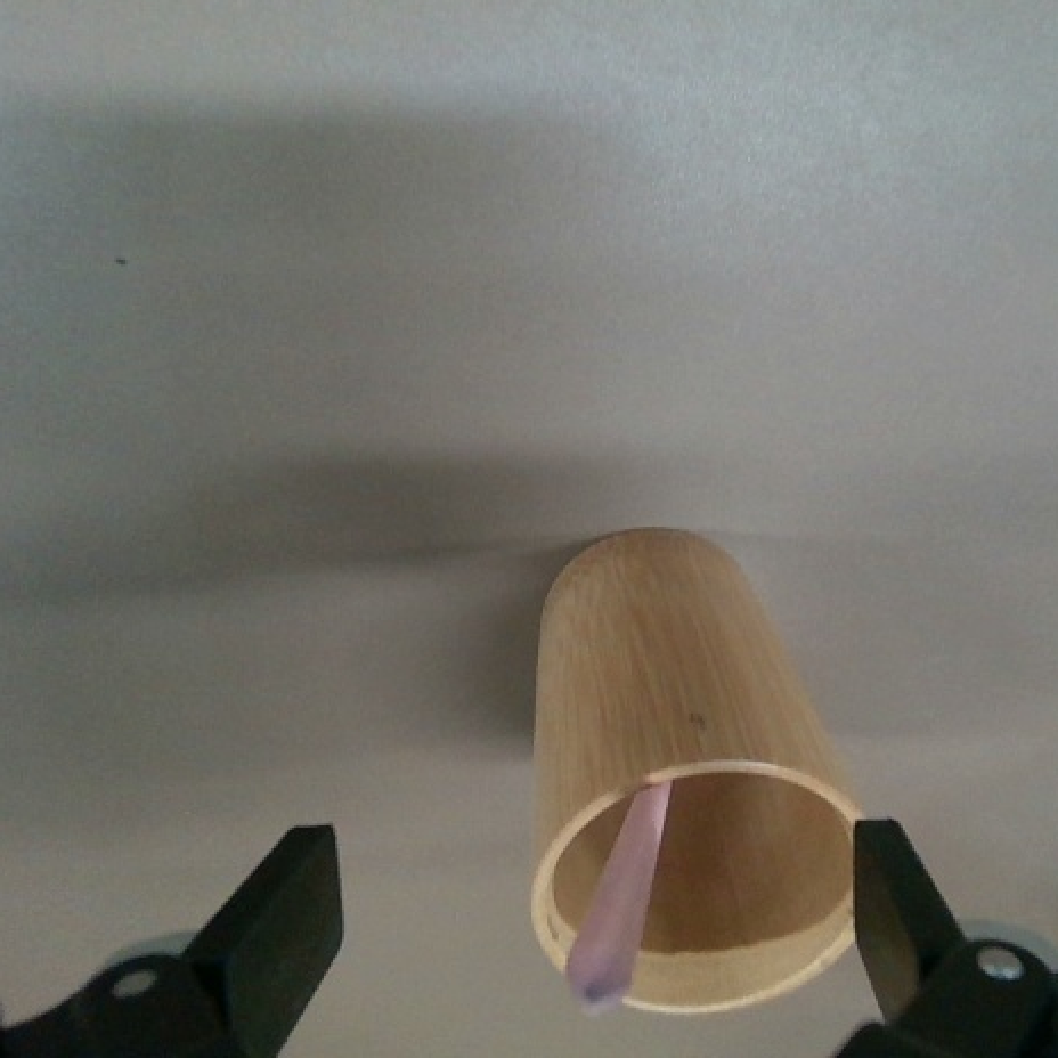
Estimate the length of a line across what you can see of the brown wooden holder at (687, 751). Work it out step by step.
Actual size ≈ 14.1 cm
Opposite edges: (690, 1011), (702, 539)
Apparent size = sqrt((702 - 690)^2 + (1011 - 539)^2) = 472 px
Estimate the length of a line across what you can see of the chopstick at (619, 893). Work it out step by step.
Actual size ≈ 4.4 cm
Opposite edges: (590, 1006), (648, 786)
Apparent size = sqrt((648 - 590)^2 + (1006 - 786)^2) = 228 px
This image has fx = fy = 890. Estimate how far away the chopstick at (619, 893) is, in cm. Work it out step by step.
Depth = focal length * actual size / apparent size = 890 * 4.4 / 228 = 17.2 cm
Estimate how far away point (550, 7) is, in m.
0.242
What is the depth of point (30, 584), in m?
0.289
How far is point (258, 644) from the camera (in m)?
0.307
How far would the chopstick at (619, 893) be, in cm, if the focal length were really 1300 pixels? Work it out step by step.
Depth = focal length * actual size / apparent size = 1300 * 4.4 / 228 = 25.1 cm
